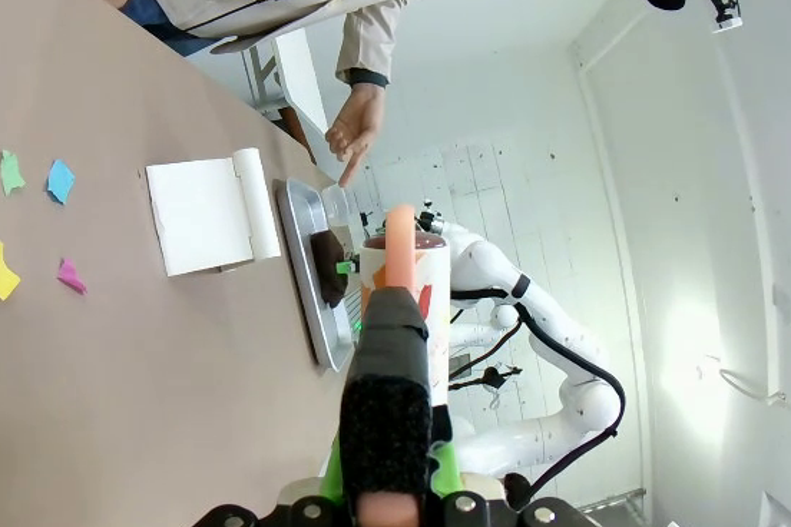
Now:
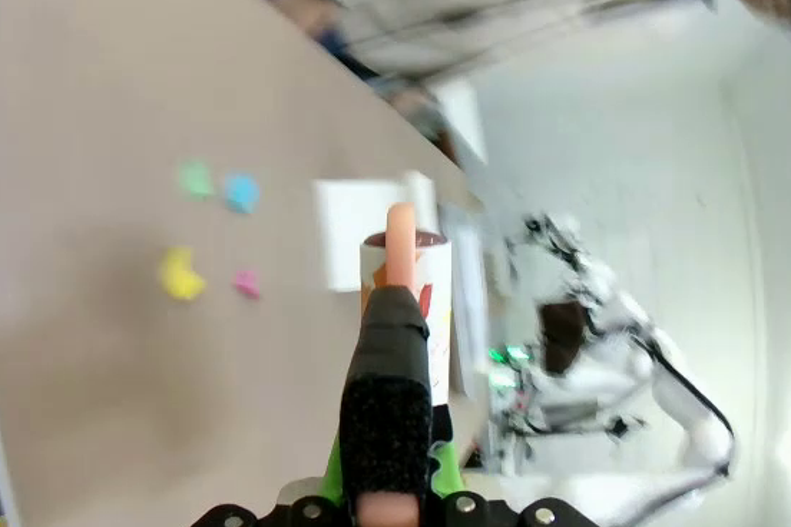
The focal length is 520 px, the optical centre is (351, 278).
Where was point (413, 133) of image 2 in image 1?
[247, 110]
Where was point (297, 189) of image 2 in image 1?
[121, 174]
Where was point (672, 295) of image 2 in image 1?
[532, 248]
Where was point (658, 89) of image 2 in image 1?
[502, 51]
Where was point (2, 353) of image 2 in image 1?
out of view
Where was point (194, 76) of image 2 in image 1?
[0, 63]
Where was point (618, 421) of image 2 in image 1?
[492, 372]
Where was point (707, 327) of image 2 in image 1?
[571, 274]
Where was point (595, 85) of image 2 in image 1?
[437, 52]
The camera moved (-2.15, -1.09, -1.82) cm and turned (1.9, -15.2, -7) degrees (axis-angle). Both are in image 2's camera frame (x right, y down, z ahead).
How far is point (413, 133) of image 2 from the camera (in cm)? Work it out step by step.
Same point in image 1: (247, 110)
Lens distortion: too large to triangulate
Depth by eye ≈ 85.0 cm
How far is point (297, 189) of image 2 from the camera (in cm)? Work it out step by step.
Same point in image 1: (121, 174)
Lens distortion: too large to triangulate
Depth by eye ≈ 44.5 cm
